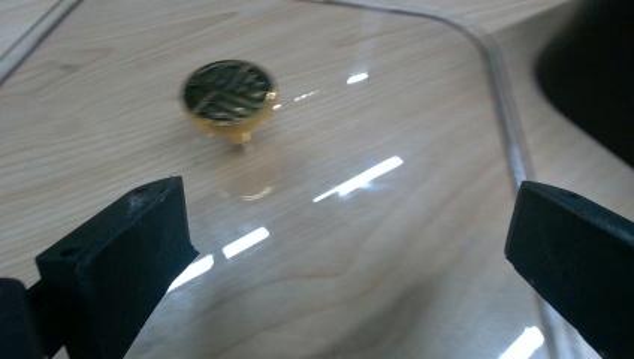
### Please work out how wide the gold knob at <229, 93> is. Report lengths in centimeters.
3.3 cm

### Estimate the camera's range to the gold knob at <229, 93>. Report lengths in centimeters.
11.4 cm

